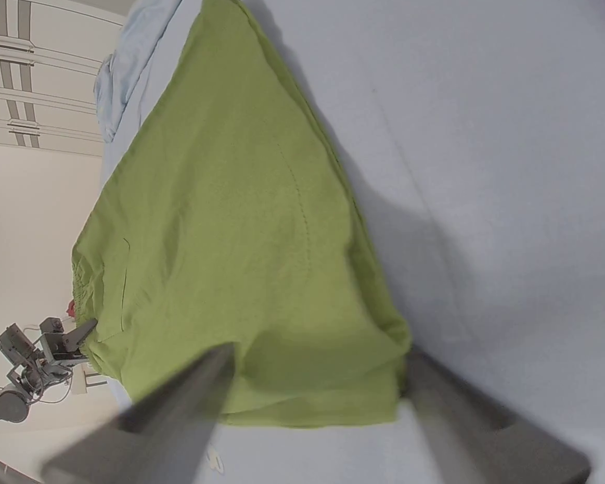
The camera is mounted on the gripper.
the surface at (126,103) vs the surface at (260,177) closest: the surface at (260,177)
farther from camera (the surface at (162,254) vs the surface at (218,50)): the surface at (162,254)
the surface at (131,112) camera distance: 505 millimetres
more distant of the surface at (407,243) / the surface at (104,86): the surface at (104,86)
